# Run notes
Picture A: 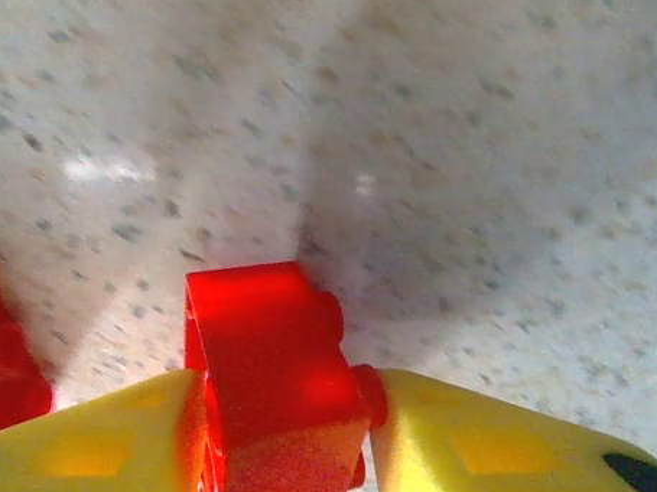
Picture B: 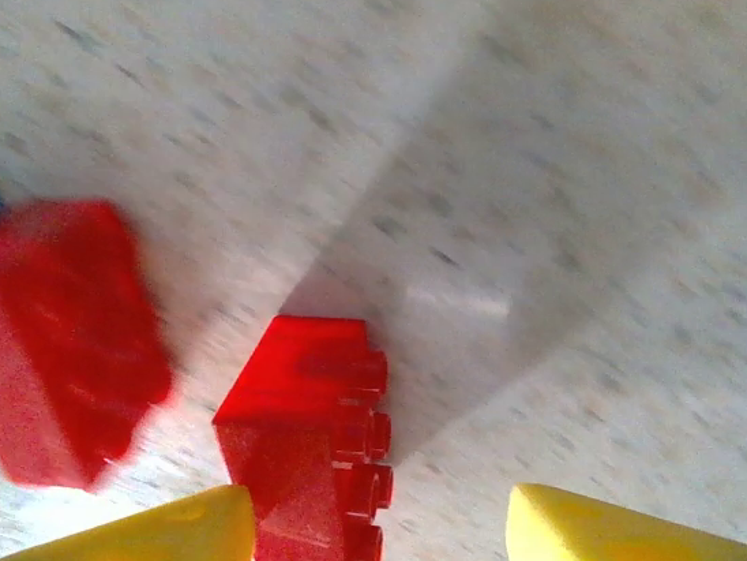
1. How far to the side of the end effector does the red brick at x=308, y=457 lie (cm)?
1.2 cm left
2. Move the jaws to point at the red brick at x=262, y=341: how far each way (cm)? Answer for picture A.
0.4 cm left, 1.3 cm up
